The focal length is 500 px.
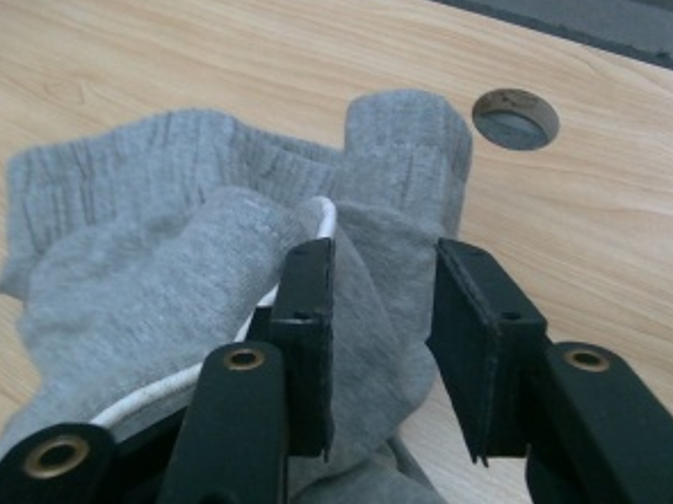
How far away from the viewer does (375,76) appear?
304 millimetres

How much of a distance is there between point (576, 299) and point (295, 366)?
0.191 m

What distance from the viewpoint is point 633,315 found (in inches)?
8.72

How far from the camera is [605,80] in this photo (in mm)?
299

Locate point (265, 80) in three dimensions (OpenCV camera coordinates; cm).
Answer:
(-4.3, -10.5, 30.2)

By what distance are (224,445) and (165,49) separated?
1.056 feet

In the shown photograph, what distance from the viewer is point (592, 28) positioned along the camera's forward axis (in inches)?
49.06

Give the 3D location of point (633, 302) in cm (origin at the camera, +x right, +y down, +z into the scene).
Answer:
(13.6, 2.3, 22.5)

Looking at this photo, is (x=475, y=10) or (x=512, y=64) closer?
(x=512, y=64)

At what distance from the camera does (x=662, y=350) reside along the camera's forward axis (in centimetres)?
21.3

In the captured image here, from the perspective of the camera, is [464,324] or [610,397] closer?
[610,397]

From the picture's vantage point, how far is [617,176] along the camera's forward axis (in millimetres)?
262

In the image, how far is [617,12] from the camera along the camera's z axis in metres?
1.274

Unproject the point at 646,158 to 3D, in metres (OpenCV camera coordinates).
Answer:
(0.170, -0.051, 0.268)

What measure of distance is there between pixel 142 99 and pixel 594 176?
261mm

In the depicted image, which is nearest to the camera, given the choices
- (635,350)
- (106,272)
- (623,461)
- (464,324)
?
(623,461)

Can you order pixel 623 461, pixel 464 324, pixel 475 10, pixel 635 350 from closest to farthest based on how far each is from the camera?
pixel 623 461 < pixel 464 324 < pixel 635 350 < pixel 475 10

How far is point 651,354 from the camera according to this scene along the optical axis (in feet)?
0.697

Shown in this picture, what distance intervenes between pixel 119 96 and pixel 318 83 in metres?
0.120

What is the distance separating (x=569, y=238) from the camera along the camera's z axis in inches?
9.55

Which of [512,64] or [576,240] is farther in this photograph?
[512,64]

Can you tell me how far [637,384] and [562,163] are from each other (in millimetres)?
231

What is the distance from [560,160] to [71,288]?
0.243 m
